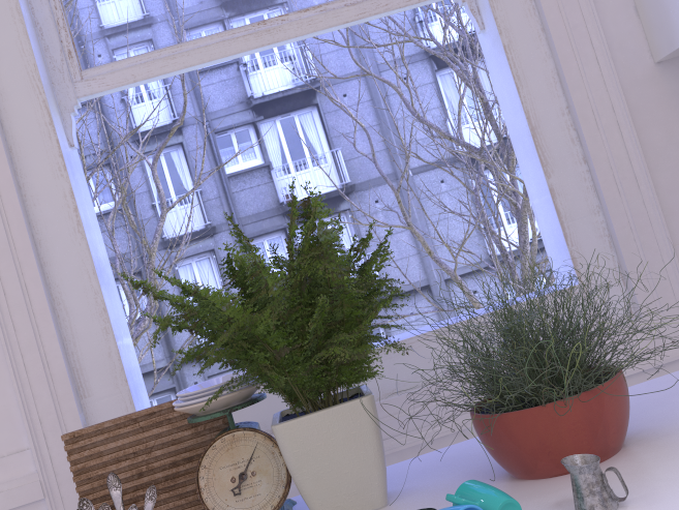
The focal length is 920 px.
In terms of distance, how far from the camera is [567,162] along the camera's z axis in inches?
81.8

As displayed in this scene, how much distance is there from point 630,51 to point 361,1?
641mm

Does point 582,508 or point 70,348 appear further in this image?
point 70,348

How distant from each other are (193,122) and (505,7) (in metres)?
3.50

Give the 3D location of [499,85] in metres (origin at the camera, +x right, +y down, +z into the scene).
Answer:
(0.39, -0.41, 2.21)

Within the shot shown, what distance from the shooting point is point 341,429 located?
1.41 m

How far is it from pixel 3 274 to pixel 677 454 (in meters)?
1.40

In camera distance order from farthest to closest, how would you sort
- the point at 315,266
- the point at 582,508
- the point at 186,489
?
the point at 186,489 > the point at 315,266 > the point at 582,508

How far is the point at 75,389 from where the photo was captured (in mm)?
2005

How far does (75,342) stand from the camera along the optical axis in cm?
201

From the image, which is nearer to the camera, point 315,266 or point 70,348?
point 315,266

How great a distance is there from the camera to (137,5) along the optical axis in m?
2.16

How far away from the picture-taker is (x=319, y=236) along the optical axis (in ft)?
4.57

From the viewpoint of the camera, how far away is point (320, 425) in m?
1.41

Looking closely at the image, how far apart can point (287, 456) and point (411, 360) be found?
684 mm

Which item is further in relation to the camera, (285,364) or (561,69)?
(561,69)

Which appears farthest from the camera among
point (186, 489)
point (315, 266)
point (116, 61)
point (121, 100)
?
point (121, 100)

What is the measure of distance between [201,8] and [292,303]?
3.43 ft

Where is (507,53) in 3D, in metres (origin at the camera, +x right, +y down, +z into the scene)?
(0.39, -0.46, 2.08)

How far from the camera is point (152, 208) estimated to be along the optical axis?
5319mm

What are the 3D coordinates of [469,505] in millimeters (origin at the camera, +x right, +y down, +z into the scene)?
(150, 288, 1068)

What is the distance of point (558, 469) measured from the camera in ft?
4.25

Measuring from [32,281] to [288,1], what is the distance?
0.88m
